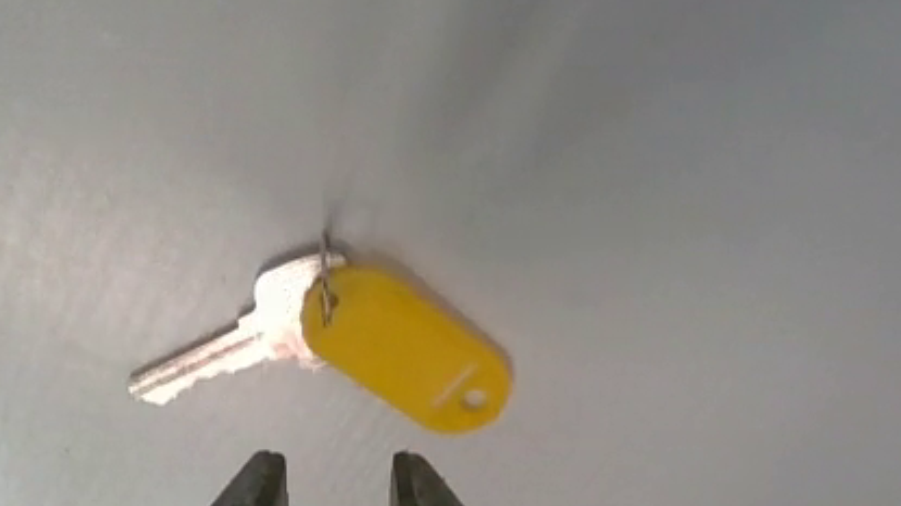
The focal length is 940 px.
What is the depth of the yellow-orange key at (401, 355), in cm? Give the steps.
Real size ≈ 2.1 cm
Endpoints: (377, 393), (435, 304)
Apparent size = √((435 − 377)² + (393 − 304)²) = 106 px
Distance = focal length × real size ÷ apparent size = 940 × 2.1 ÷ 106 = 18.6 cm
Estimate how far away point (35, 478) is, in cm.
20.5
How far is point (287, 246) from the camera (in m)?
0.178
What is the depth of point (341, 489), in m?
0.209
